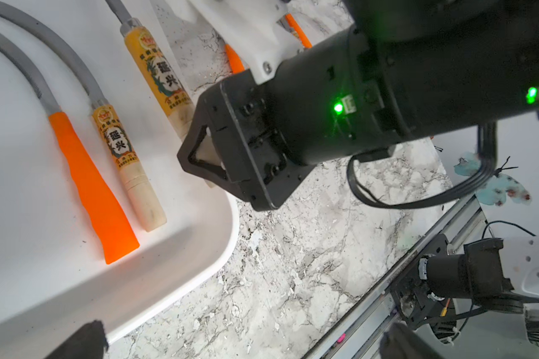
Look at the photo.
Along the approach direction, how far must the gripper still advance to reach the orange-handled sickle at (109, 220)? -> 152 mm.
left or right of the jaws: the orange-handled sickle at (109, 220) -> Left.
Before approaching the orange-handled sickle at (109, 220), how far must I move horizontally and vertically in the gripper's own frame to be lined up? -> Left 117 mm and down 67 mm.
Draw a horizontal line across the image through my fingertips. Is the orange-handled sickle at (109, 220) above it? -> Yes.
